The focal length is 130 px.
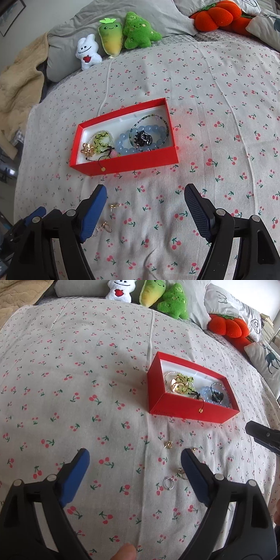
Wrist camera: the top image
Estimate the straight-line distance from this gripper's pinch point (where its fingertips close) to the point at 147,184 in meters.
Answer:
0.071

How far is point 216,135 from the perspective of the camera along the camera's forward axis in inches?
7.78

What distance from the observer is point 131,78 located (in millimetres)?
345

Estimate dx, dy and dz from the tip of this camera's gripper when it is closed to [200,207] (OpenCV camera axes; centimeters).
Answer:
(3.2, -0.4, -5.5)

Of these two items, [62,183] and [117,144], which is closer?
[117,144]

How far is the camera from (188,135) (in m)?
0.216

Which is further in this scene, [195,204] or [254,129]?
[254,129]

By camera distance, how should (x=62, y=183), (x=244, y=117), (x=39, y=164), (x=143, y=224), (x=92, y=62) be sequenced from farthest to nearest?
(x=92, y=62) > (x=39, y=164) > (x=62, y=183) > (x=244, y=117) > (x=143, y=224)

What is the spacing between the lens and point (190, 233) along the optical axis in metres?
0.133

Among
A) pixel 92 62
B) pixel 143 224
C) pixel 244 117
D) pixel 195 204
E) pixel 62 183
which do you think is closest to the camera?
pixel 195 204

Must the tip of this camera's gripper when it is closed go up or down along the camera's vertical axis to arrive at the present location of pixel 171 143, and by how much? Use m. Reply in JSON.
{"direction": "up", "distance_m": 0.044}

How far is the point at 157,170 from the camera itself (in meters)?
0.204

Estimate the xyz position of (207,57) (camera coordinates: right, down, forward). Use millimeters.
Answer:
(188, -242, 290)

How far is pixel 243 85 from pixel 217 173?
9.42 inches

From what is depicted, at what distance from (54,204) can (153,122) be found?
0.275 m

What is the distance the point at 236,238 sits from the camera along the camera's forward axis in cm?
10.2

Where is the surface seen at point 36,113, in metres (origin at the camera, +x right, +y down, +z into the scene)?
(-0.548, -0.153, 0.537)

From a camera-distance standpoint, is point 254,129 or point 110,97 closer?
point 254,129

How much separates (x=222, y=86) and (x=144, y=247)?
0.350 m

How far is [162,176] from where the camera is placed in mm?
193

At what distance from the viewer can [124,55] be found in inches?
15.91

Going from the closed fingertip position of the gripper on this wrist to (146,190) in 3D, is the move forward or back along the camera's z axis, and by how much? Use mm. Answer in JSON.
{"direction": "forward", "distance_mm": 65}

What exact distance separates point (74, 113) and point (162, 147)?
0.319m

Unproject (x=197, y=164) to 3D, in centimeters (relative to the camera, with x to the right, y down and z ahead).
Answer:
(8.7, 3.6, 18.4)

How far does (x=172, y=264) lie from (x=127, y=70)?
1.486 feet

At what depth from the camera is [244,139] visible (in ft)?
0.562

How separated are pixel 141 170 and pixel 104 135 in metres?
0.086
